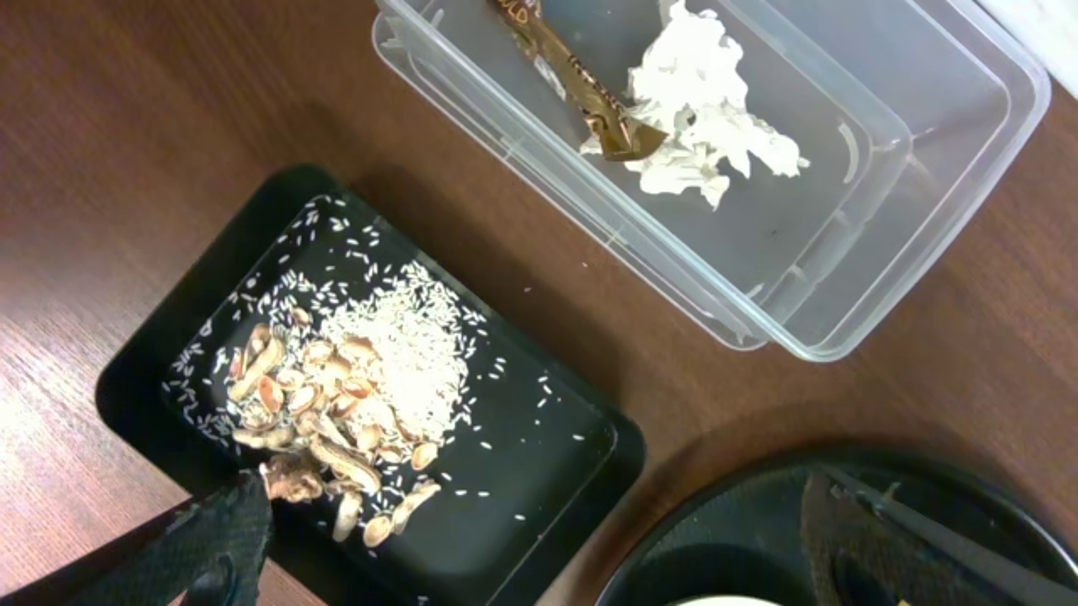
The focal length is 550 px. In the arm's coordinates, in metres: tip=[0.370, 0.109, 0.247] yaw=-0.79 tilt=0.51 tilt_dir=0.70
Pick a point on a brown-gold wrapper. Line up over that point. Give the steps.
Brown-gold wrapper: pixel (580, 93)
Spot straight below the gripper: (519, 379)
Gap right in the image ≈ 0.033 m
Gap up in the image ≈ 0.171 m
Image right, in the arm's axes = (cos(yaw), sin(yaw)) = (cos(-0.79), sin(-0.79)) = (0.704, -0.710)
Image up, in the arm's axes = (-sin(yaw), cos(yaw)) = (0.710, 0.704)
Move = gap right × image right + gap up × image up = 0.033 × (0.704, -0.710) + 0.171 × (0.710, 0.704) = (0.145, 0.097) m
New position = tip + move = (0.370, 0.109) + (0.145, 0.097) = (0.515, 0.206) m
Distance to move = √(0.145² + 0.097²) = 0.174 m
Lined up to begin with (within 0.02 m)? 0.174 ≥ 0.02, so no
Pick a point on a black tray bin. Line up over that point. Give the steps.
Black tray bin: pixel (524, 489)
Spot straight below the gripper: (519, 379)
Gap right in the image ≈ 0.005 m
Gap up in the image ≈ -0.069 m
Image right, in the arm's axes = (cos(yaw), sin(yaw)) = (cos(-0.79), sin(-0.79)) = (0.704, -0.710)
Image up, in the arm's axes = (-sin(yaw), cos(yaw)) = (0.710, 0.704)
Move = gap right × image right + gap up × image up = 0.005 × (0.704, -0.710) + (-0.069) × (0.710, 0.704) = (-0.045, -0.052) m
New position = tip + move = (0.370, 0.109) + (-0.045, -0.052) = (0.325, 0.057) m
Distance to move = √((-0.045)² + (-0.052)²) = 0.069 m
Lined up to begin with (within 0.02 m)? 0.069 ≥ 0.02, so no
